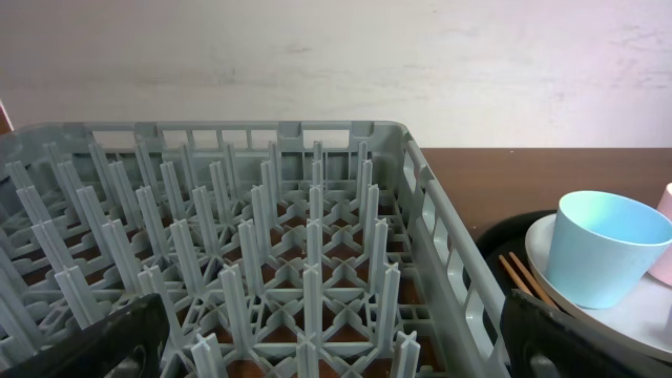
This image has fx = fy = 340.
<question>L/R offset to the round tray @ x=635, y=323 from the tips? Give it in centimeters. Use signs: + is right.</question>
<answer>+25.5</answer>
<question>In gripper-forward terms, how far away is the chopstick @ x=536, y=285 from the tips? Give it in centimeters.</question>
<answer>17.8</answer>
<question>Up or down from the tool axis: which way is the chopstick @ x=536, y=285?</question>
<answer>down</answer>
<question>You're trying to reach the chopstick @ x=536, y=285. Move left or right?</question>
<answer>right</answer>
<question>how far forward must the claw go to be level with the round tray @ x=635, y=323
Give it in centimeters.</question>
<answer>13.8</answer>
